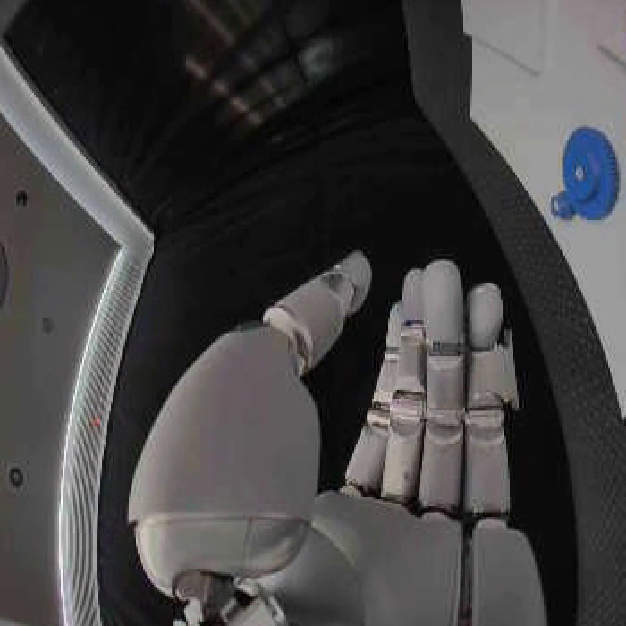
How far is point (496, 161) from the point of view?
0.845ft

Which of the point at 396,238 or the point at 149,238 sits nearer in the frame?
the point at 396,238

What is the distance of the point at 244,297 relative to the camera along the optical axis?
90.8cm

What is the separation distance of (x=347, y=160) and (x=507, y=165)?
0.850 m

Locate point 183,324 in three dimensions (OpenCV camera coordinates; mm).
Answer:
(-583, 28, 1007)

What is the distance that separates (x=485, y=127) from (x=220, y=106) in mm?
1217

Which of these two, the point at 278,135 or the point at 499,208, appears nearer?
the point at 499,208

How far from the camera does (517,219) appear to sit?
0.785 feet

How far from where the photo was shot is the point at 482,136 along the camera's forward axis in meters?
0.277

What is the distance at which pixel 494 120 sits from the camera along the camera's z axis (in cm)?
22.9

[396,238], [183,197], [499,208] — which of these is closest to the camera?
[499,208]

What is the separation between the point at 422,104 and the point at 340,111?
2.469 feet

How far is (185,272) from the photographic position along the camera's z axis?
114.9 centimetres

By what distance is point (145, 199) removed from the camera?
1.299 metres

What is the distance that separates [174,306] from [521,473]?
4.458 ft

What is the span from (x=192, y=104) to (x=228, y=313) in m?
0.882

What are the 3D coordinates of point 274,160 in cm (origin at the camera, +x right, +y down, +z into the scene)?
(-21.0, -65.5, 120.9)

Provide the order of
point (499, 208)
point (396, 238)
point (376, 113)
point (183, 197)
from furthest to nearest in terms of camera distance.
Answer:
1. point (183, 197)
2. point (376, 113)
3. point (396, 238)
4. point (499, 208)

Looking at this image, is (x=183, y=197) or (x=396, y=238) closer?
(x=396, y=238)

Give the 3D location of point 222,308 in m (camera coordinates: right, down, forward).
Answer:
(-0.360, -0.020, 0.935)

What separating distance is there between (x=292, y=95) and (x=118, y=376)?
149.9cm

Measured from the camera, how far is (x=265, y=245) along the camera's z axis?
0.969m

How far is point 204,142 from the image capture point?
45.64 inches
